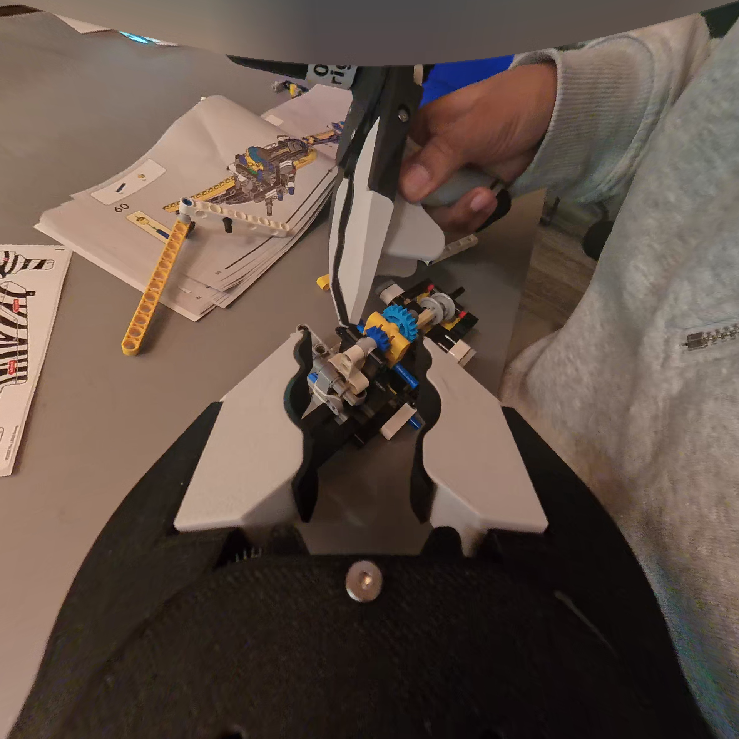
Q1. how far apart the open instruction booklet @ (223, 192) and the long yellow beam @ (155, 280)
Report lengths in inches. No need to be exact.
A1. 4 in.

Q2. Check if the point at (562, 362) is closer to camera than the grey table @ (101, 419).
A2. No.

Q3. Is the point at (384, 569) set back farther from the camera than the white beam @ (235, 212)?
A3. No.

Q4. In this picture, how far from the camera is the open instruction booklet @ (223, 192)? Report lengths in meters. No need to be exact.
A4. 0.24 m.

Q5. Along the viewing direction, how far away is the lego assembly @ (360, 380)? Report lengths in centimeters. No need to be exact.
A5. 15 cm.

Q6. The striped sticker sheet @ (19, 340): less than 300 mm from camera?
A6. Yes.

